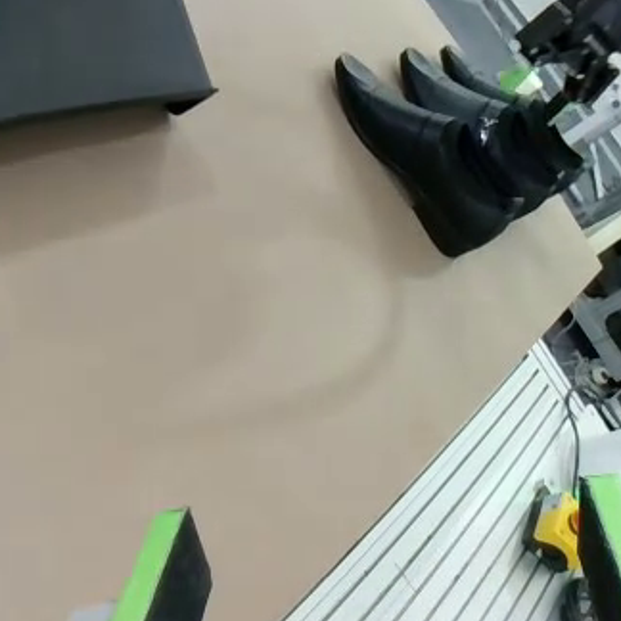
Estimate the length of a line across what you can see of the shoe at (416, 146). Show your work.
Actual span ≈ 9.4 cm
Endpoints: (387, 168), (454, 120)
Span in the image = √((454 - 387)² + (168 - 120)²) = 82 px
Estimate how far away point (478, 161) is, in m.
0.764
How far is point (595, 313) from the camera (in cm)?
290.8
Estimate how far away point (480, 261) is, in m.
0.830
